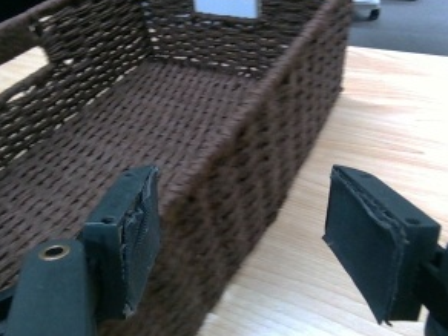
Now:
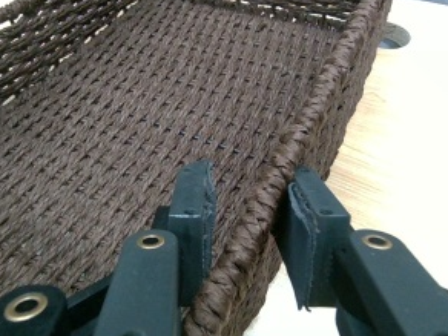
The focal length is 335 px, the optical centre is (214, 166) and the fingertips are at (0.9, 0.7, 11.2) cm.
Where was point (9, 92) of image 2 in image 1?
[21, 148]
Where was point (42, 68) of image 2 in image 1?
[49, 127]
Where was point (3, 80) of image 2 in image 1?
[16, 138]
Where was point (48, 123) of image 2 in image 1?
[49, 173]
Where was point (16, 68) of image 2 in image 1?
[27, 128]
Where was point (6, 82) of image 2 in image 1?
[19, 139]
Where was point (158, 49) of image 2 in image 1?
[147, 108]
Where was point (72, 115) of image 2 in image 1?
[70, 166]
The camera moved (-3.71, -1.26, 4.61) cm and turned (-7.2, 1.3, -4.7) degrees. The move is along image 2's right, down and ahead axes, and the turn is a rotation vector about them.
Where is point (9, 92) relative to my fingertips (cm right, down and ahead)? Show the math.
In image 1: (21, 148)
Lens distortion: small
Corrected for the turn = (21, 148) rotated by (7.2, -1.3, 4.7) degrees = (11, 88)
Shift in y = 88 - 92 = -4 px, too small to triangulate
Estimated depth ~ 26.8 cm
Right of the camera = (x - centre x) * depth / focal length = (9 - 214) * 26.8 / 335 = -16.4 cm
Down from the camera = (y - centre y) * depth / focal length = (92 - 166) * 26.8 / 335 = -5.9 cm
From the fingertips = (right, down, depth) - fingertips = (-16.4, -5.9, 26.8) - (0.9, 0.7, 11.2) = (-17.3, -6.6, 15.6) cm
Would closing now pinch that exact spot? no
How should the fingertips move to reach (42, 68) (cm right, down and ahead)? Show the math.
In image 1: (49, 127)
Lens distortion: small
Corrected for the turn = (49, 127) rotated by (7.2, -1.3, 4.7) degrees = (41, 68)
Shift in x = 41 - 42 = -1 px, too small to triangulate
Estimated depth ~ 28.3 cm
Right of the camera ~ -14.7 cm
Down from the camera ~ -8.4 cm
From the fingertips = (right, down, depth) - fingertips = (-14.7, -8.4, 28.3) - (0.9, 0.7, 11.2) = (-15.6, -9.1, 17.1) cm
Would closing now pinch that exact spot? no
